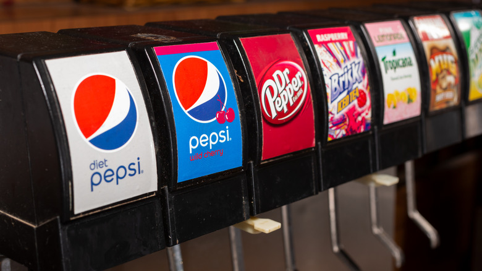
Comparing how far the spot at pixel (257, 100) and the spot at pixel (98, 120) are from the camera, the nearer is the spot at pixel (98, 120).
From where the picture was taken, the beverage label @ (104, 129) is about 49.2 cm away.
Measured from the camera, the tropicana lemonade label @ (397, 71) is 66.8 cm away.
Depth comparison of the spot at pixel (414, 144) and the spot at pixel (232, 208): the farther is the spot at pixel (414, 144).
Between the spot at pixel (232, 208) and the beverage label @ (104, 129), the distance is 11.6 cm.
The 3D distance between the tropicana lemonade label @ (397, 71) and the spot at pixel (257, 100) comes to 15.6 cm.
